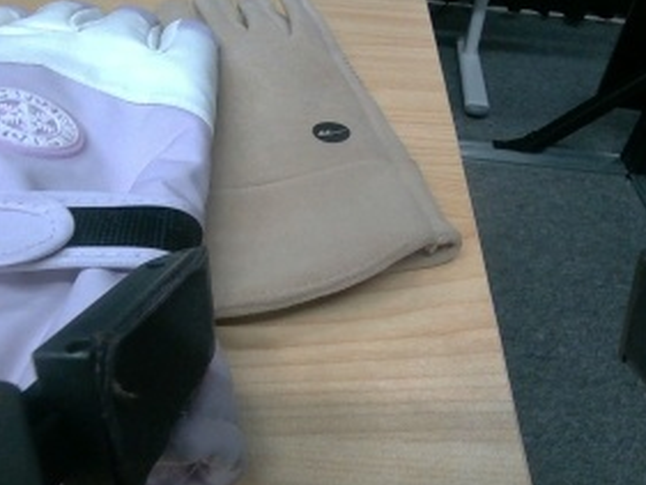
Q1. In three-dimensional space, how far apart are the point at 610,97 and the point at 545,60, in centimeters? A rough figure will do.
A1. Approx. 71 cm.

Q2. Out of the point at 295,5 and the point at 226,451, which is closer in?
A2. The point at 226,451.

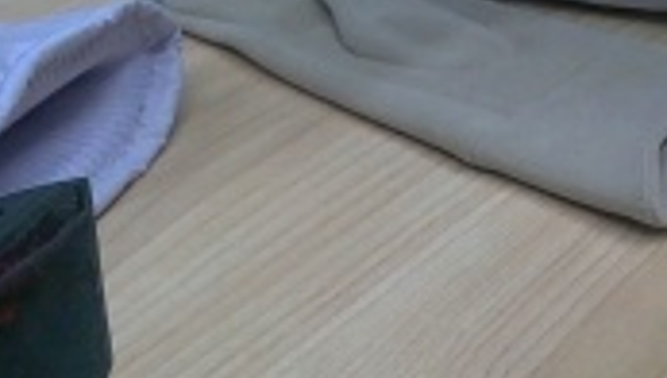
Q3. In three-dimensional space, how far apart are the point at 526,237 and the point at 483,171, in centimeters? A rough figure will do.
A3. Approx. 3 cm.

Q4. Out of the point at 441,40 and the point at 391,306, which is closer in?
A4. The point at 391,306.

